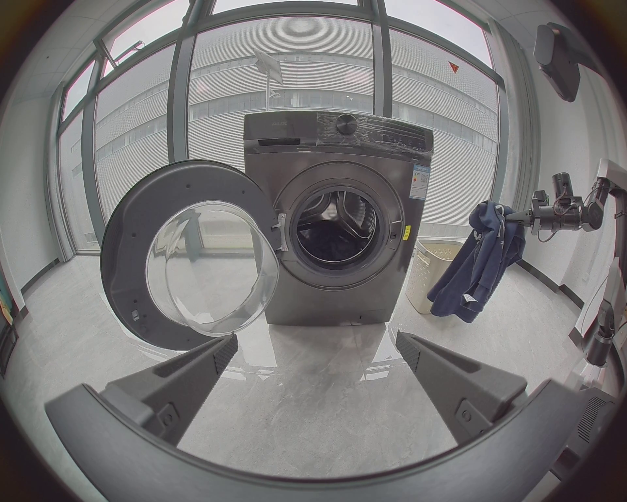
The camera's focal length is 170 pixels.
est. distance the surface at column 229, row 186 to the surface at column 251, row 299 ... 0.277 m
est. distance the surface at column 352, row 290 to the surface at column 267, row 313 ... 0.378 m
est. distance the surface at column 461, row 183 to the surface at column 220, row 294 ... 1.932 m
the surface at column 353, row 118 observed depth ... 0.386 m
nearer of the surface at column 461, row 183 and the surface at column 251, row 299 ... The surface at column 251, row 299
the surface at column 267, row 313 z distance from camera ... 0.708 m
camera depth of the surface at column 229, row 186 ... 0.329 m
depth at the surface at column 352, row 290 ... 0.652 m
